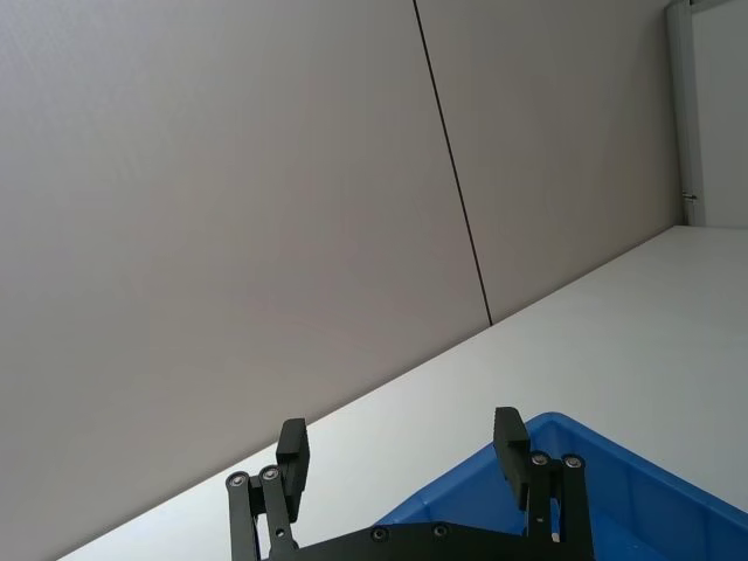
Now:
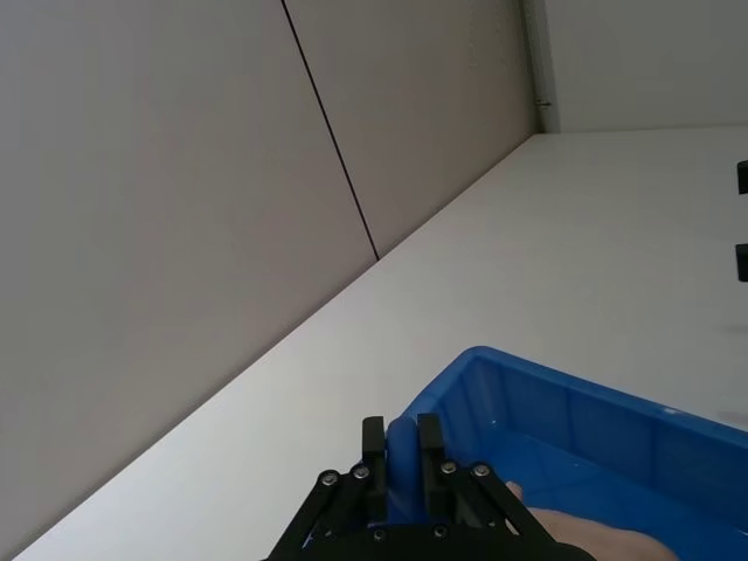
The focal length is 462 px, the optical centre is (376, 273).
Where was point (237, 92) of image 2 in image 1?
[389, 169]
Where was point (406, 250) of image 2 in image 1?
[519, 320]
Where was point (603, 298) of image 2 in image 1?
[711, 400]
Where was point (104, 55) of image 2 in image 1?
[298, 138]
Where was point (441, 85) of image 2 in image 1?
[575, 173]
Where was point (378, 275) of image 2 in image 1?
[486, 339]
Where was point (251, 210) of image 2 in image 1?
[385, 265]
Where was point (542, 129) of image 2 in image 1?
[686, 221]
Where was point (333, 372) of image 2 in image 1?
[429, 415]
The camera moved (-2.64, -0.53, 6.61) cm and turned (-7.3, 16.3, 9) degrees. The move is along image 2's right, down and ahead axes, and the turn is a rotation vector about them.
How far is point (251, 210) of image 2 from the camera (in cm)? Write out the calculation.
Match in image 1: (385, 265)
Lens distortion: small
Without the rotation = (385, 265) rotated by (7.3, -16.3, -9) degrees = (244, 213)
Disparity in x = 244 - 251 = -7 px, too small to triangulate
Depth by eye ~ 46.9 cm
